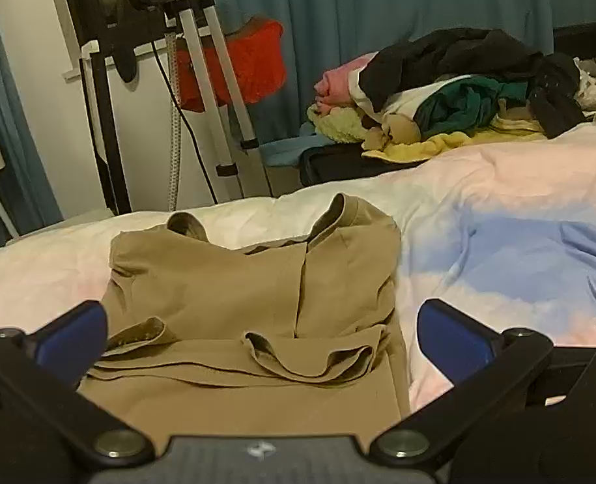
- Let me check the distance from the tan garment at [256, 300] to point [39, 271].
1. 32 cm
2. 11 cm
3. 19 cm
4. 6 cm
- 1.
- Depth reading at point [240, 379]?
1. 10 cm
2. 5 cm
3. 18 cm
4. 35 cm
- 4.
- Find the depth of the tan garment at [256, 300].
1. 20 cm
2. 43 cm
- 2.
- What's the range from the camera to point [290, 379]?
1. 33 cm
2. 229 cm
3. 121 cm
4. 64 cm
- 1.
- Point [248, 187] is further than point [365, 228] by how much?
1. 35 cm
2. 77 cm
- 2.
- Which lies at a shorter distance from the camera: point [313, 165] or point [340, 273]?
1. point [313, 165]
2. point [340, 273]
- 2.
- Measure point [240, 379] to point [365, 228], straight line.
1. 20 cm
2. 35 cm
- 1.
